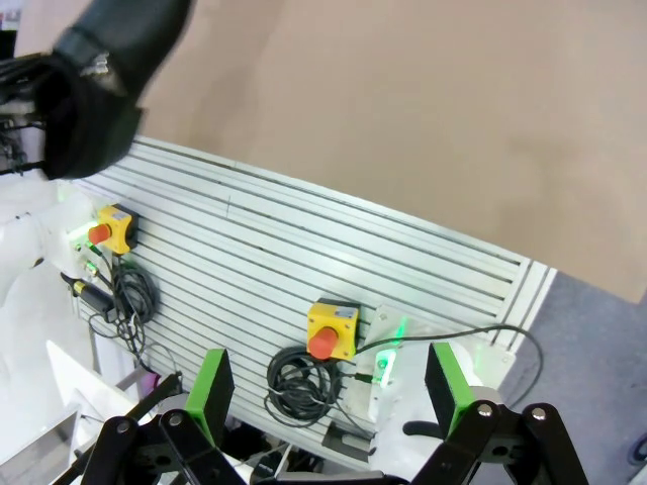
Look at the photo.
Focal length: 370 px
Question: Tell me how far it is between the point at (184, 164) and the point at (287, 194). Use millimeters.
Answer: ~212 mm.

Question: Tell me how far it is between the point at (333, 315) and the point at (356, 132). Use millimeters.
Answer: ~288 mm.

Question: Tell me how far it is between the point at (519, 274) and the point at (222, 319). Use millimeters.
Answer: ~542 mm.

Question: Give me the range from the camera to the point at (519, 274). Use millimeters.
Answer: ~486 mm.

Question: Tell me the distance from the viewpoint to the point at (287, 194). Use millimeters.
Answer: ~571 mm.

